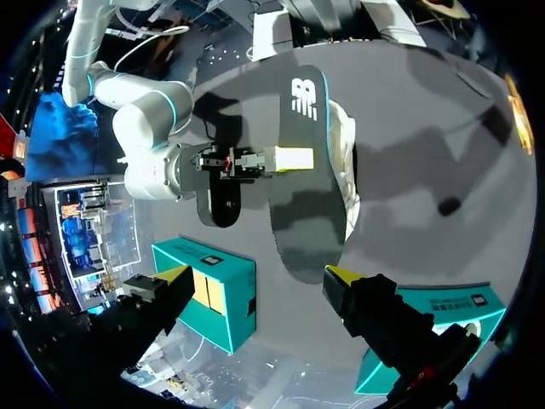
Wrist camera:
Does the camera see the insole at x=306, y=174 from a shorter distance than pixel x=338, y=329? Yes.
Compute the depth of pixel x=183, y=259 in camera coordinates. 47.3 cm.
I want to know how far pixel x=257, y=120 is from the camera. 45.2 cm.
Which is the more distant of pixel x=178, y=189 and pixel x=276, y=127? Pixel x=276, y=127.
